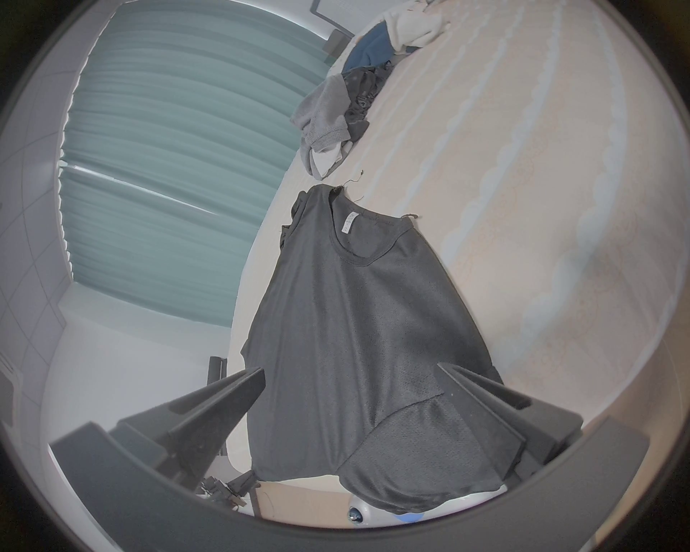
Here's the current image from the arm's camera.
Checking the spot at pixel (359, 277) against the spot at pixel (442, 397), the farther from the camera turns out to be the spot at pixel (359, 277).
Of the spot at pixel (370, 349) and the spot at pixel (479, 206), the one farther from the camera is the spot at pixel (370, 349).
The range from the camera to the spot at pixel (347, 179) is 31 cm.
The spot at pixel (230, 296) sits 208 cm from the camera.
